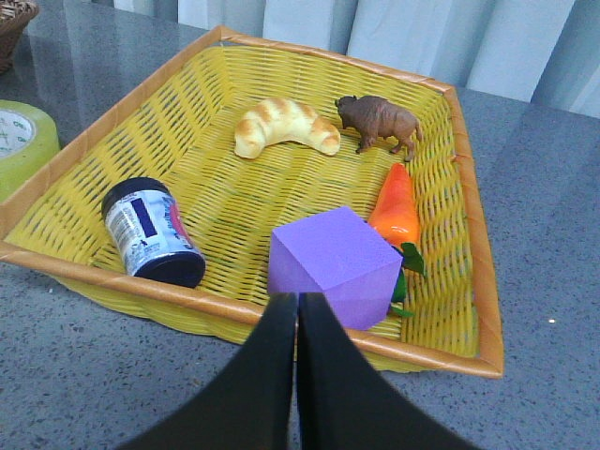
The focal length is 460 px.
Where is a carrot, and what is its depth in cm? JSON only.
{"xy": [395, 219], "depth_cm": 34.8}
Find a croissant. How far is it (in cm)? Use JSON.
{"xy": [279, 119], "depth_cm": 45.7}
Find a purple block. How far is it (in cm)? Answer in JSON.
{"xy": [330, 252], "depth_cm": 28.2}
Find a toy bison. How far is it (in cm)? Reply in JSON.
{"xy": [376, 117], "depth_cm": 46.2}
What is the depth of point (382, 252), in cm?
28.5
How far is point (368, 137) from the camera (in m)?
0.479
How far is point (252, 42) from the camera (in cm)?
52.4
